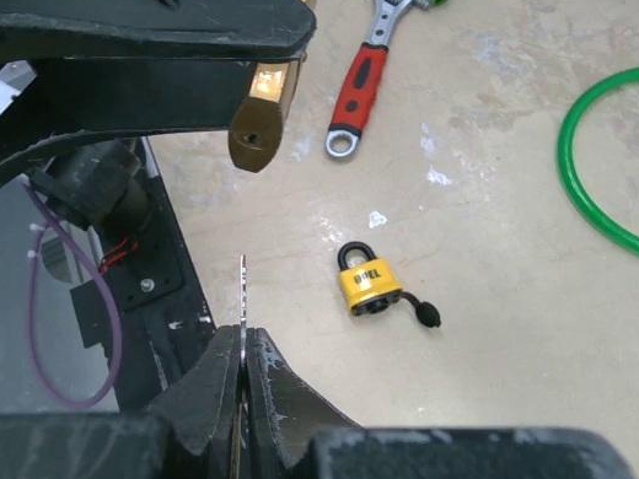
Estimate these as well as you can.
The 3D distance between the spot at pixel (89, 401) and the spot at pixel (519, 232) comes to forty-two centimetres.
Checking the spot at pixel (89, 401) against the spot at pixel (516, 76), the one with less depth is the spot at pixel (89, 401).
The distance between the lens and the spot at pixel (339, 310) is forty-nine centimetres.
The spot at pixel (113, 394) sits forty-eight centimetres from the camera.
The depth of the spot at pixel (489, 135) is fifty-three centimetres.
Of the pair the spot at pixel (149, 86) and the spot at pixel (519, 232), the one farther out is the spot at pixel (519, 232).
